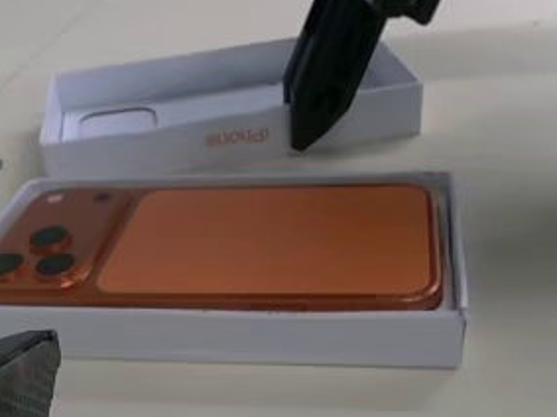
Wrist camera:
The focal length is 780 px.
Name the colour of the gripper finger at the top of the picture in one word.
Black
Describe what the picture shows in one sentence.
An orange smartphone lies back-up in an open white box, with another white box part behind it and black gripper parts in view, all on a pale surface.
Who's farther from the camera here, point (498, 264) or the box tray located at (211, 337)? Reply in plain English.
I'd go with point (498, 264).
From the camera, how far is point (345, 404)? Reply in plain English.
Somewhere near 9.2 in.
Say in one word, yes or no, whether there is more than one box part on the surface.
Yes
